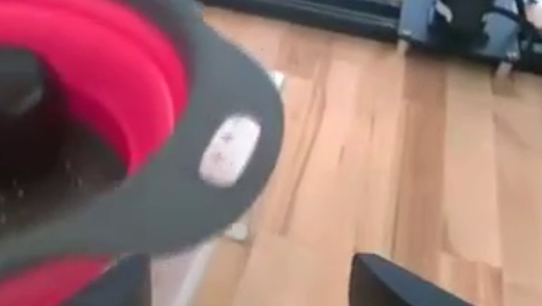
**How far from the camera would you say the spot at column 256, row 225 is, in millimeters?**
435 mm

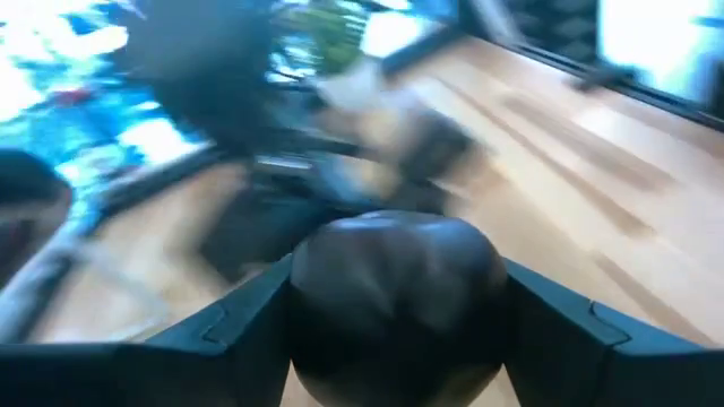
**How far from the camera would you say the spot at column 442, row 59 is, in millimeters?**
590 mm

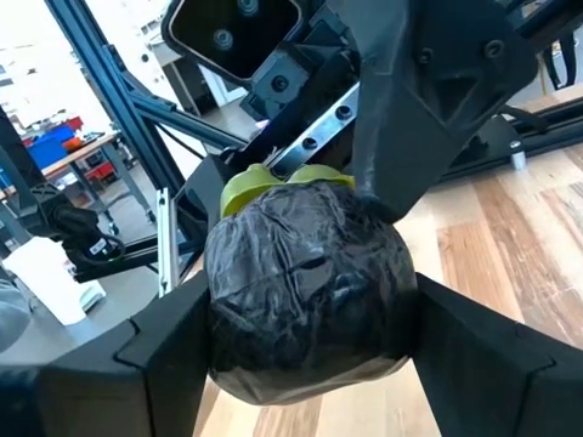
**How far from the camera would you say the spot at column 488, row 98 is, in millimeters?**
111 mm

